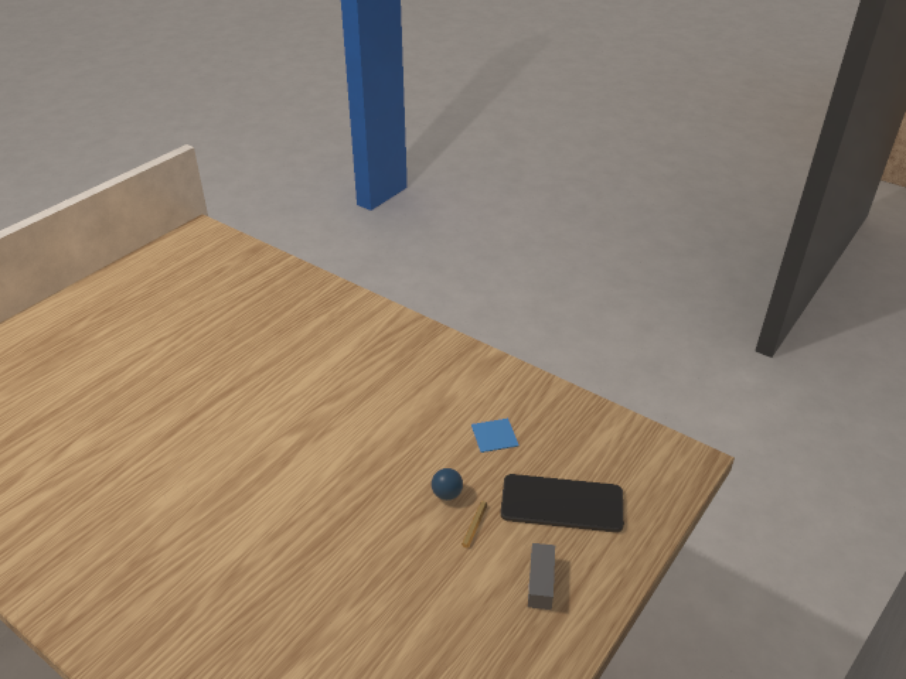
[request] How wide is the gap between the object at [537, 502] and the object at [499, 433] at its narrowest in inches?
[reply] 1.9 inches
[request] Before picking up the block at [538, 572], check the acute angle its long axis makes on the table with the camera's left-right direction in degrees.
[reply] 83 degrees
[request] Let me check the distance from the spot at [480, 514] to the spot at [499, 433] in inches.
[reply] 5.7 inches
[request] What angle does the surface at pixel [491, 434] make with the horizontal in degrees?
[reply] 0 degrees
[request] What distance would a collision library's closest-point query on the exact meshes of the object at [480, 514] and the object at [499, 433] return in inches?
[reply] 3.4 inches
